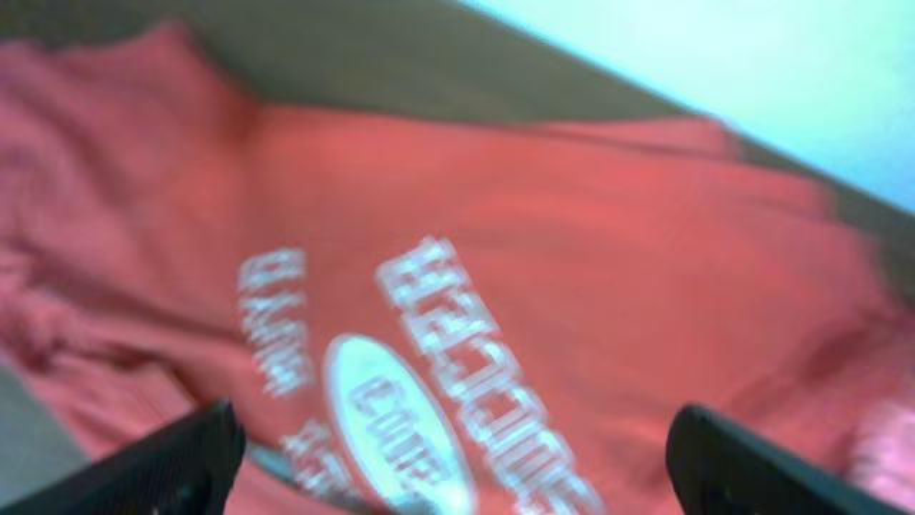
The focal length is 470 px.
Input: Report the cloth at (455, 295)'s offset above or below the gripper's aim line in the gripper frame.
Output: Down by 4.1 in
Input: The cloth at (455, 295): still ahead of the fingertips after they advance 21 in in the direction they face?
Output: No
